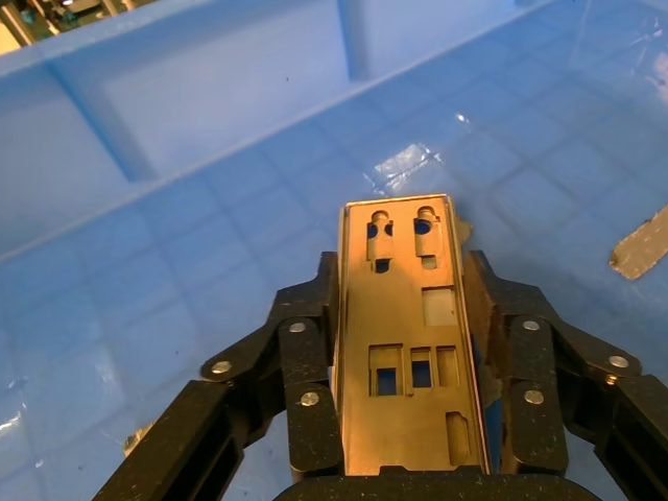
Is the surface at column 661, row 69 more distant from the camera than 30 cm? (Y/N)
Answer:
N
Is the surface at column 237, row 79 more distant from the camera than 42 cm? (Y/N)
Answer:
N
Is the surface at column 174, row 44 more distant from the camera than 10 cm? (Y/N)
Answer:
Y
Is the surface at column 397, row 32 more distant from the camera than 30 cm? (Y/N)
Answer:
N
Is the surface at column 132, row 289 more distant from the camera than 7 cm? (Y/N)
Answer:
Y
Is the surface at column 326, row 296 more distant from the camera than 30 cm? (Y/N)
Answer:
N
